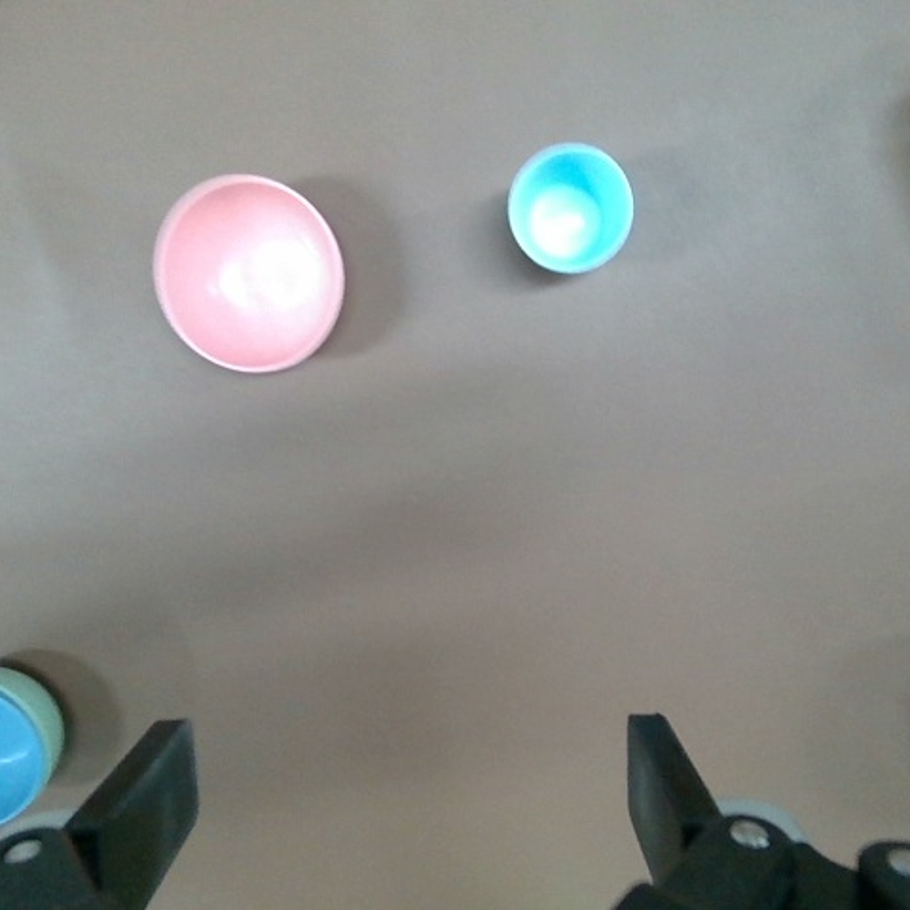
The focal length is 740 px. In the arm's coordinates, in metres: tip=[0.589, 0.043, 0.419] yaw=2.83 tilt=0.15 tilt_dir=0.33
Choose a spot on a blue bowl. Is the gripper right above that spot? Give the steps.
Blue bowl: pixel (569, 194)
Going straight down, the gripper lands at: (508, 426)
Offset right in the image ≈ 0.043 m
Offset up in the image ≈ 0.168 m
Image right, in the arm's axes = (cos(yaw), sin(yaw)) = (cos(2.83), sin(2.83)) = (-0.952, 0.307)
Image up, in the arm's axes = (-sin(yaw), cos(yaw)) = (-0.307, -0.952)
Move = offset right * image right + offset up * image up = 0.043 * (-0.952, 0.307) + 0.168 * (-0.307, -0.952) = (-0.093, -0.147) m
New position = tip + move = (0.589, 0.043) + (-0.093, -0.147) = (0.496, -0.104) m
Distance to move = sqrt((-0.093)^2 + (-0.147)^2) = 0.174 m
Lined up (within 0.02 m)? 0.174 >= 0.02, so no
